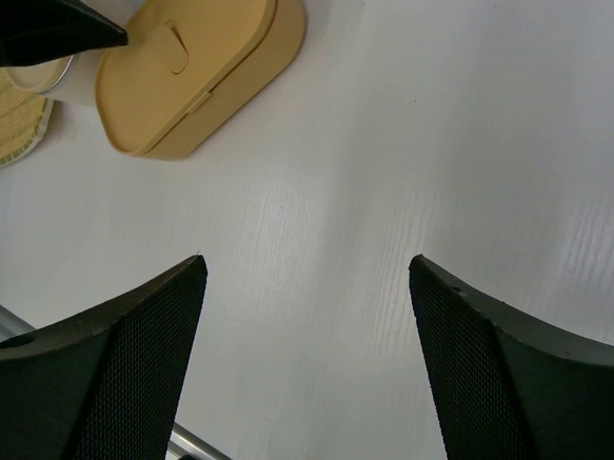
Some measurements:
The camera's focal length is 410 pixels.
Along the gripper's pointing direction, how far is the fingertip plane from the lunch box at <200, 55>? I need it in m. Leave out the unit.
0.194
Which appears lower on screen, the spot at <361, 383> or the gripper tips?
the spot at <361, 383>
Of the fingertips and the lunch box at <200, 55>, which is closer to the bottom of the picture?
the fingertips
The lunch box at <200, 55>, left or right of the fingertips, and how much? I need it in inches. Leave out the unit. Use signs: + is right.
-3.0
